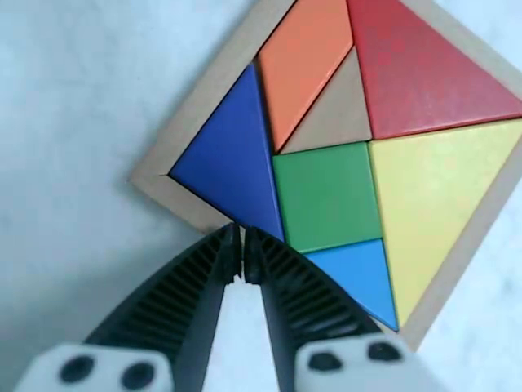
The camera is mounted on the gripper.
Question: If the photo were rotated 180 degrees, which side of the dark blue triangle located at (225, 165) would the large red triangle located at (422, 86) be on, right or left?
[A] right
[B] left
Answer: B

Question: In the camera image, the large red triangle located at (422, 86) is present on which side of the tan triangle located at (336, 120): right or left?
[A] left
[B] right
Answer: B

Question: Coming at the dark blue triangle located at (225, 165) from the same side as the green square located at (325, 184): is that the right or left in the camera image?
[A] right
[B] left
Answer: A

Question: Which side of the photo is the small light-blue triangle located at (357, 265) not on, left or right?
[A] right
[B] left
Answer: B

Question: A scan reads the image's pixels row by row starting from the top. Which does it reach first, the dark blue triangle located at (225, 165) or the large red triangle located at (422, 86)?
[A] the large red triangle
[B] the dark blue triangle
Answer: A

